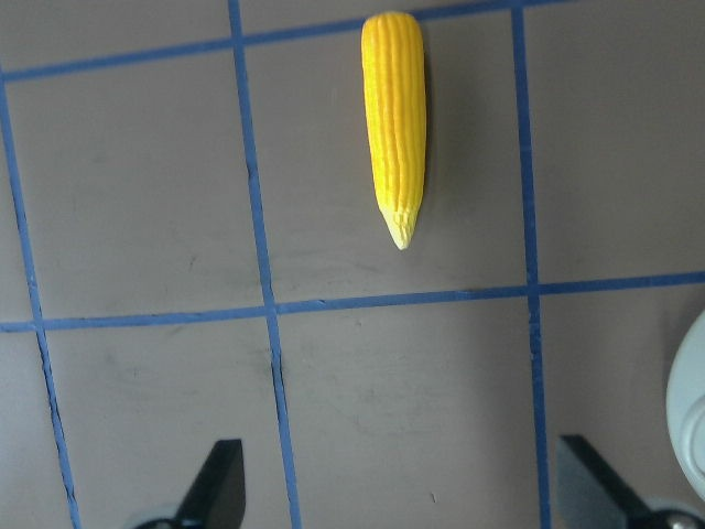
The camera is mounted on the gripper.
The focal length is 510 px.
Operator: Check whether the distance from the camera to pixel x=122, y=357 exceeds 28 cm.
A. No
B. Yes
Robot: B. Yes
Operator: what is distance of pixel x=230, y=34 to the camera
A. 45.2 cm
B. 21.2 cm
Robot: A. 45.2 cm
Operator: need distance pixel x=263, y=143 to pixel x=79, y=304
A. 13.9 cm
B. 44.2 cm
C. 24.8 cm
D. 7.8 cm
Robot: C. 24.8 cm
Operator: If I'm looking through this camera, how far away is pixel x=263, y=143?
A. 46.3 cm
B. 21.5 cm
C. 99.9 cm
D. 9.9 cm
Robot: A. 46.3 cm
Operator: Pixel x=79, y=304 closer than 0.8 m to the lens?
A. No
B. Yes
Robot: B. Yes
